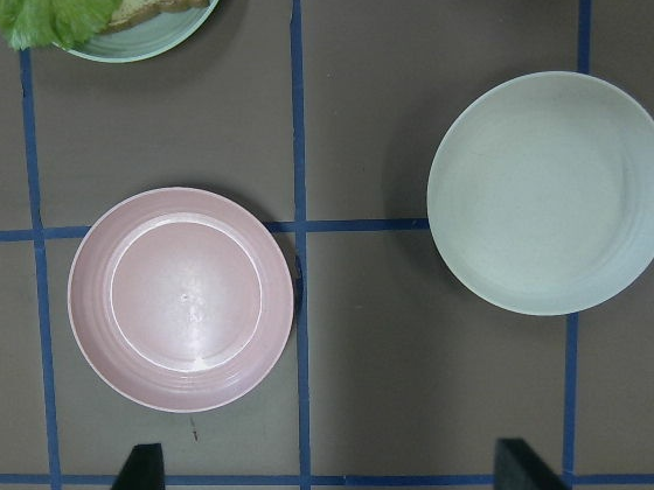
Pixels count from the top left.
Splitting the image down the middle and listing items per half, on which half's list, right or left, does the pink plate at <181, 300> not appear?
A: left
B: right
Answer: B: right
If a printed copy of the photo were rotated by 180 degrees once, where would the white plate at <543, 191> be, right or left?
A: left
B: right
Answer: A: left
